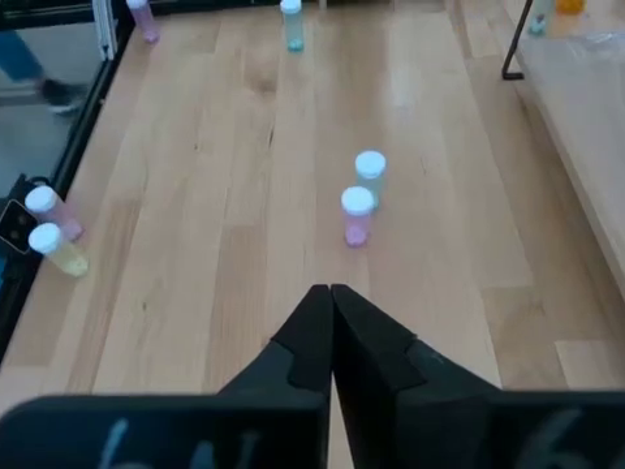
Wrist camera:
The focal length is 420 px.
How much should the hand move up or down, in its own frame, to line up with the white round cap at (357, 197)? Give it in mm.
Down 44 millimetres
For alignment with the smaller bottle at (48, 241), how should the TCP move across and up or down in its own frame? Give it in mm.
Left 227 millimetres and down 83 millimetres
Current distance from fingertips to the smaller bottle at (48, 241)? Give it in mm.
342 millimetres
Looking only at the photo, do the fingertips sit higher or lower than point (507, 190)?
Lower
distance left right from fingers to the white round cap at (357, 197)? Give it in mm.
Right 42 millimetres
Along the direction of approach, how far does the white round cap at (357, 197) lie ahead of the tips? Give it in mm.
245 millimetres
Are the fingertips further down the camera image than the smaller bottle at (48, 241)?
Yes
